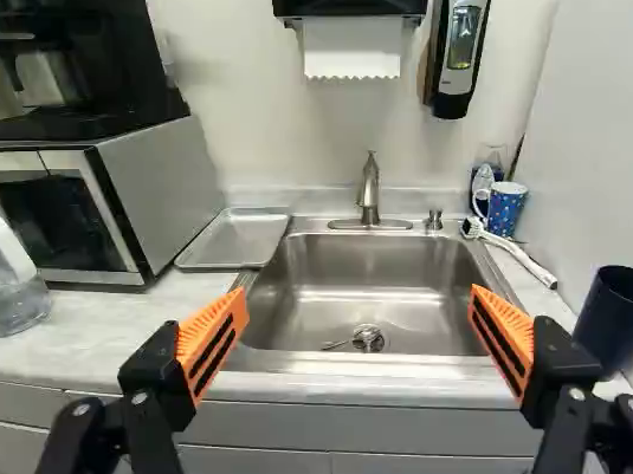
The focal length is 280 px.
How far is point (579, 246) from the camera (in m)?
0.551
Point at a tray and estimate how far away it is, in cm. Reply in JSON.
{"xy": [240, 240], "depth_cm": 78.0}
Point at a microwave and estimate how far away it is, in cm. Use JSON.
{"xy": [103, 210], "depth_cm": 51.8}
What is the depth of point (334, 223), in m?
0.880
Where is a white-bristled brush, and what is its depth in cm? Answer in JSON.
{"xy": [471, 229], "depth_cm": 77.6}
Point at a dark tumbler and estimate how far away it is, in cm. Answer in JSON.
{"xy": [626, 305], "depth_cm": 35.7}
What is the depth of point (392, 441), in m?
0.506
